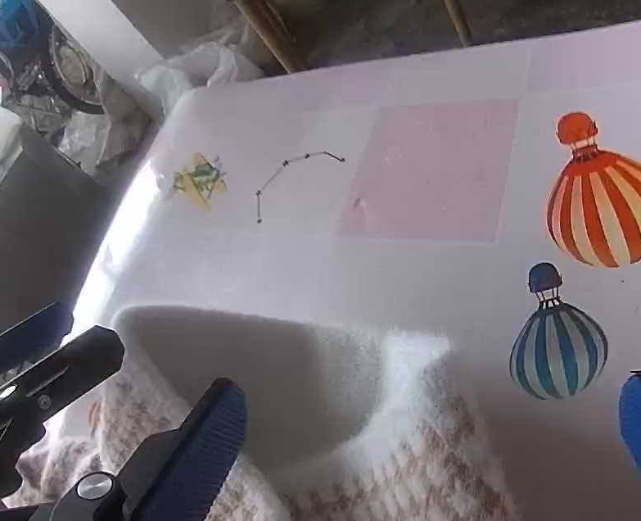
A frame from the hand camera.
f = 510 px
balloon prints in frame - True
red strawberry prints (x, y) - Red strawberry prints not found
